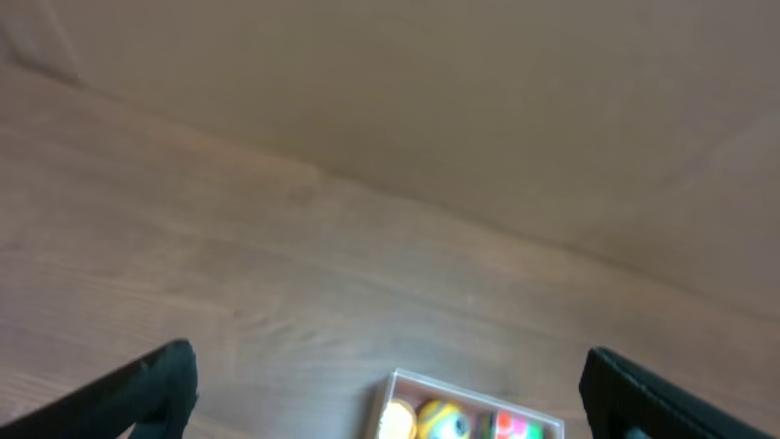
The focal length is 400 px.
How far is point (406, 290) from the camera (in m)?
0.56
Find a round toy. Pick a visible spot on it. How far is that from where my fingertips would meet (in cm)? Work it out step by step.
Where the fingertips would meet: pixel (387, 361), depth ≈ 9.5 cm
Round toy: pixel (443, 421), depth ≈ 42.7 cm
Forward = object depth - fingertip depth = 42.7 - 9.5 = 33.2 cm
Right of the fingertips ≈ 5.7 cm
Down from the fingertips ≈ 18.3 cm
Total distance = √(forward² + right² + down²) = √(33.2² + 5.7² + 18.3²) = 38.3 cm
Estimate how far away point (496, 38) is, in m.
0.40
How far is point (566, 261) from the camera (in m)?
0.66
